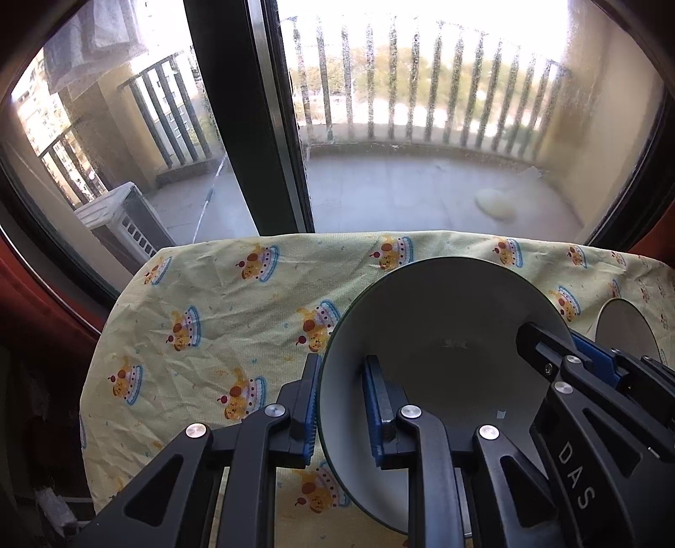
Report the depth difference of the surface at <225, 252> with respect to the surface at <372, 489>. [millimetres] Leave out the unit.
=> 148
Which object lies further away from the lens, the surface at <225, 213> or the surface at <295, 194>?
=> surface at <225, 213>
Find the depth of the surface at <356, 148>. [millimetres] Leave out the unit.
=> 351
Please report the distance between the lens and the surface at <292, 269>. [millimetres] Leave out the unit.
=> 213
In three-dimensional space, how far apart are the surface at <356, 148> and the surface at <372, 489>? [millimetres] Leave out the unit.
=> 403
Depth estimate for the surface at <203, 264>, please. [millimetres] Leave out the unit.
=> 220
